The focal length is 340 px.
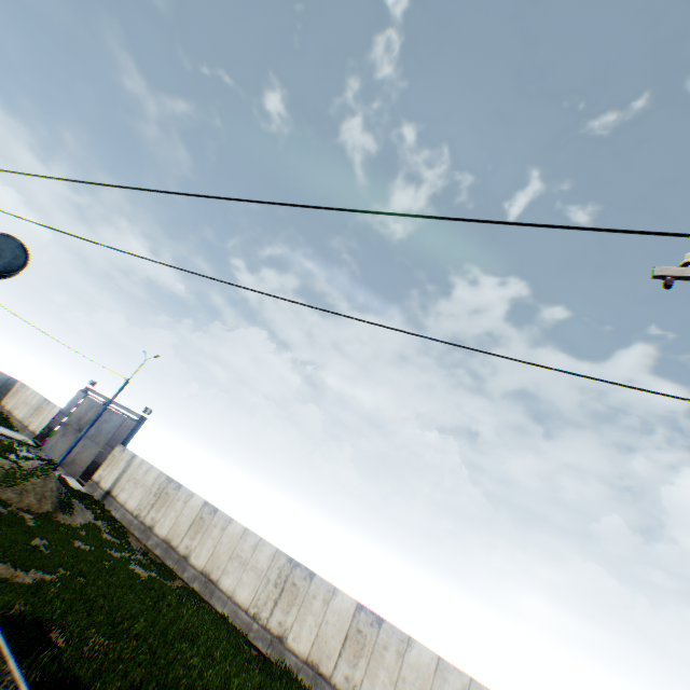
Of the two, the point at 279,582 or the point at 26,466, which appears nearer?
the point at 279,582

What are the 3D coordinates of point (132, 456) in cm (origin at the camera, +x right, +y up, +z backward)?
(-1583, -829, -2564)

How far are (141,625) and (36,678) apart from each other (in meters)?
4.34

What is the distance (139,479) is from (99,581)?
11.5m

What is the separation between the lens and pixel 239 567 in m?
18.0

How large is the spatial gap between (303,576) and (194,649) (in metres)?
5.52

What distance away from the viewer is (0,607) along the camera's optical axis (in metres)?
9.55

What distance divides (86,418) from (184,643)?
25760 millimetres

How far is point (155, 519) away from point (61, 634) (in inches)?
485

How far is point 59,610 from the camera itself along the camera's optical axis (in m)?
10.3

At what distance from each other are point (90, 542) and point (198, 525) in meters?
5.23

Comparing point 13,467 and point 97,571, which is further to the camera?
point 13,467

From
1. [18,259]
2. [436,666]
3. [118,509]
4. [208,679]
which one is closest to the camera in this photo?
[18,259]

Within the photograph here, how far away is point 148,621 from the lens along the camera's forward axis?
1224 centimetres

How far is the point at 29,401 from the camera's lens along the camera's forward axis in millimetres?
35750

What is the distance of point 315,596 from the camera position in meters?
15.9

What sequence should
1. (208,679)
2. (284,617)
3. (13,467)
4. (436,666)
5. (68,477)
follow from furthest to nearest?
(68,477) > (13,467) > (284,617) > (436,666) > (208,679)

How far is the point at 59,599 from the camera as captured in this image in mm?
11055

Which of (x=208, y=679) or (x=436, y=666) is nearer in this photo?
(x=208, y=679)

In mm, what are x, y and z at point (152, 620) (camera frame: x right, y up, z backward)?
(-7313, -10467, -13109)

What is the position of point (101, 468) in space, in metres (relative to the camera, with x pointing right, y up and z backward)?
(-18.34, -9.31, -26.03)

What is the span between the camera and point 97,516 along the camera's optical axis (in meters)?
21.2

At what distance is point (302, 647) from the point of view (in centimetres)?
1497
